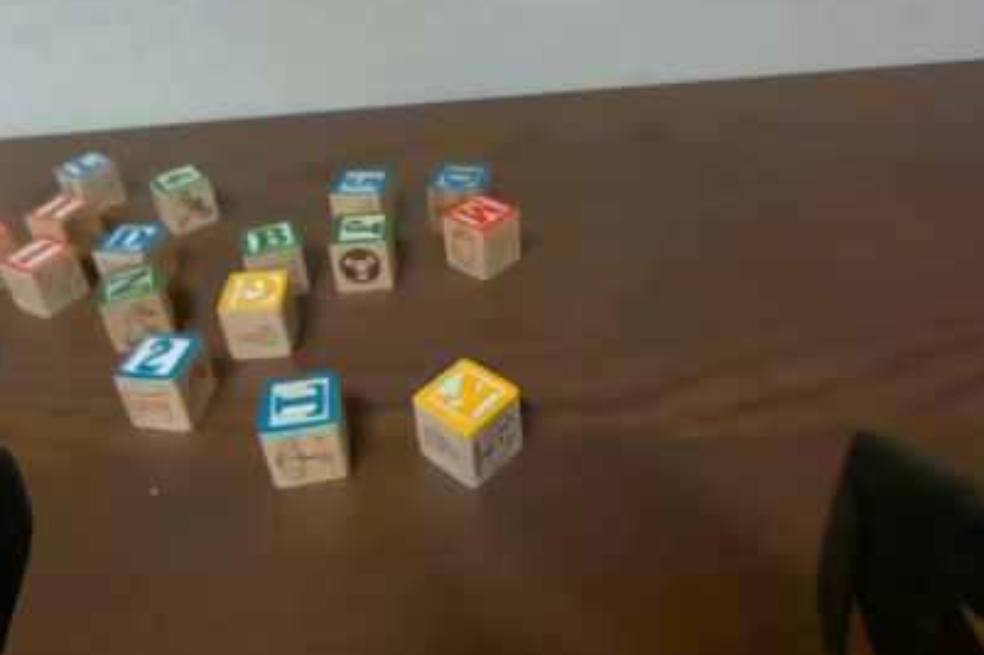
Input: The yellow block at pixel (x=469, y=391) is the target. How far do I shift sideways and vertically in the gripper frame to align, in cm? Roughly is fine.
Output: Move the gripper 2 centimetres right and 11 centimetres down.
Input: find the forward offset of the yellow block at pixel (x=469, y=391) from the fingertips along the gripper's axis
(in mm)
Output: Something like 176 millimetres.
